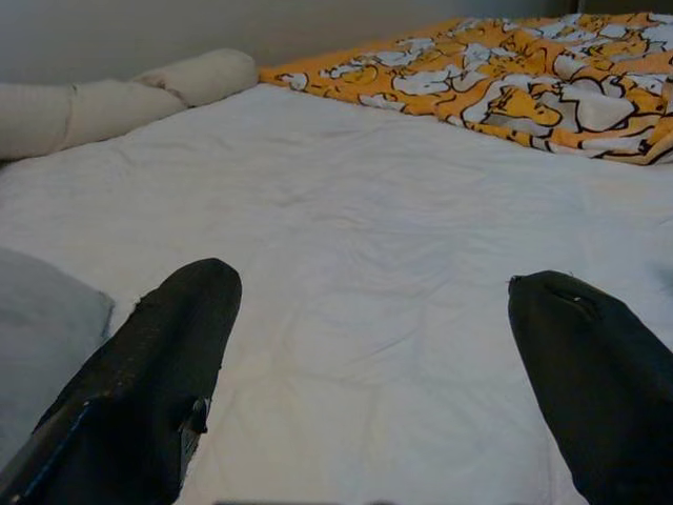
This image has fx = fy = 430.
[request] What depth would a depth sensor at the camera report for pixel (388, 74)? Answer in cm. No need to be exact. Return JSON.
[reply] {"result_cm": 105}
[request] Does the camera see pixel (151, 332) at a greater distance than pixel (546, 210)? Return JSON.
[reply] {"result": false}
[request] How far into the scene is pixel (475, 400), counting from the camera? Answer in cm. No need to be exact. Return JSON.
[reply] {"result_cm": 33}
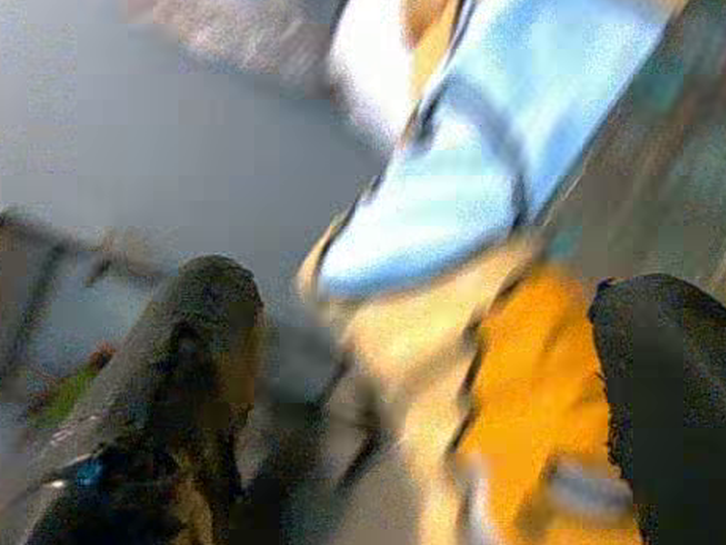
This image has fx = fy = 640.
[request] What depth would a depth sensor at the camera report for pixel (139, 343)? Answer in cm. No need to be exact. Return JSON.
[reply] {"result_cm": 7}
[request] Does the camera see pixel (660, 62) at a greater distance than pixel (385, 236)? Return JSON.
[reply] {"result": false}
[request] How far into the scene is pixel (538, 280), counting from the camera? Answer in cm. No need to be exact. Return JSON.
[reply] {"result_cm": 24}
